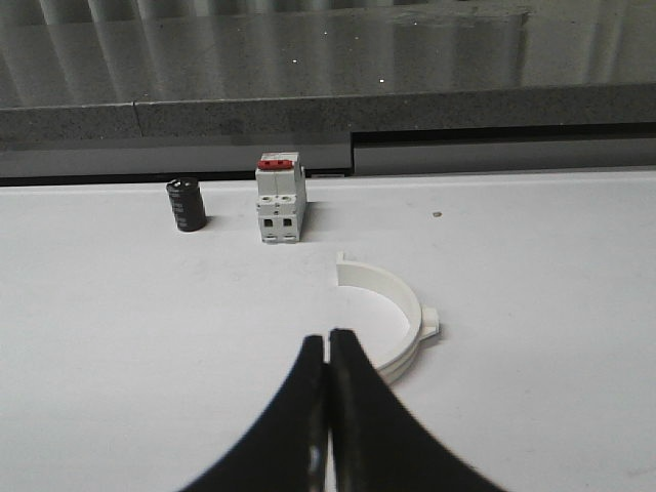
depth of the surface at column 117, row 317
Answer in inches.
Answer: Maybe 15.4 inches.
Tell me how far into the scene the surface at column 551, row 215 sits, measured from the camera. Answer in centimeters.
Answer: Around 47.2 centimeters.
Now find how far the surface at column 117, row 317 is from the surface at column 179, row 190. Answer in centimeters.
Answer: Roughly 13.4 centimeters.
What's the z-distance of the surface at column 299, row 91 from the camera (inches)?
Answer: The depth is 21.1 inches.
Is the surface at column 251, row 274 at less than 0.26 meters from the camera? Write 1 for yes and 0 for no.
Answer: 0
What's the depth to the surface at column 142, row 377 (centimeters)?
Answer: Somewhere near 33.6 centimeters.
